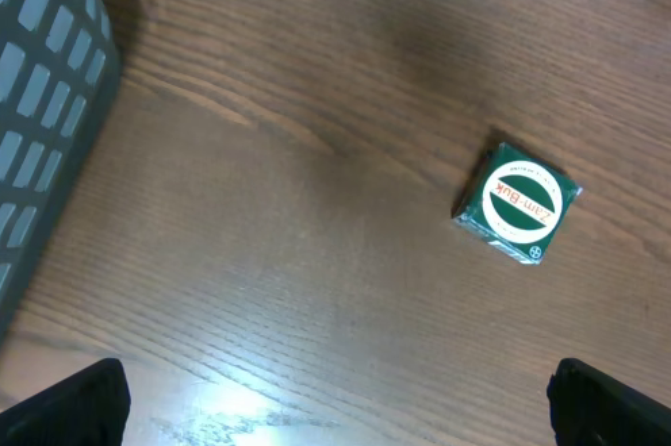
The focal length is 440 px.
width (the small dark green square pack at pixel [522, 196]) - 6.4 cm
